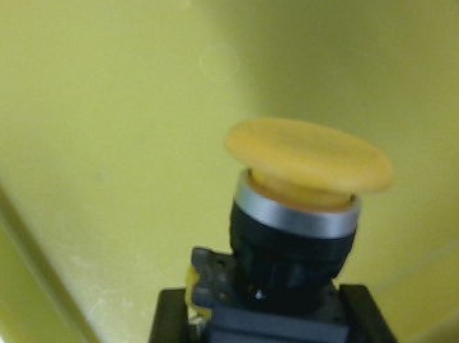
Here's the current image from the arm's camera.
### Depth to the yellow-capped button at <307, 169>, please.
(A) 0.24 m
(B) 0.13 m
(B) 0.13 m

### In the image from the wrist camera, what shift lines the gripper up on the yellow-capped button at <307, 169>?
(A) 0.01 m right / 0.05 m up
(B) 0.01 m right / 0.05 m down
(A) 0.01 m right / 0.05 m up

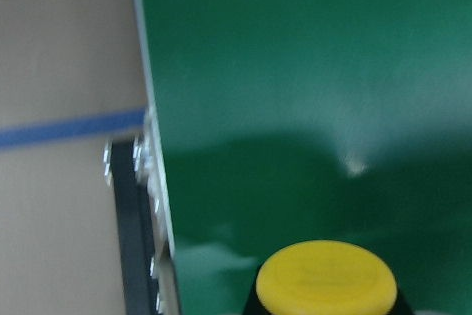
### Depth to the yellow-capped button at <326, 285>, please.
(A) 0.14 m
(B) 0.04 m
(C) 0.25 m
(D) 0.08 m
(A) 0.14 m

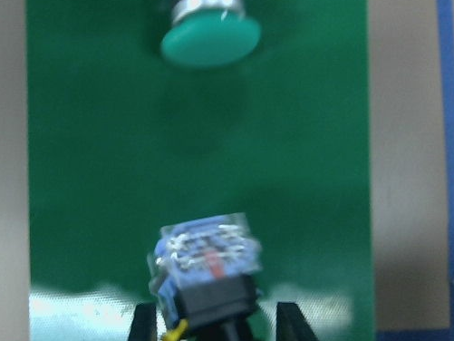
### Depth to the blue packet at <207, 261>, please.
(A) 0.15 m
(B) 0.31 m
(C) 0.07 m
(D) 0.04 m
(A) 0.15 m

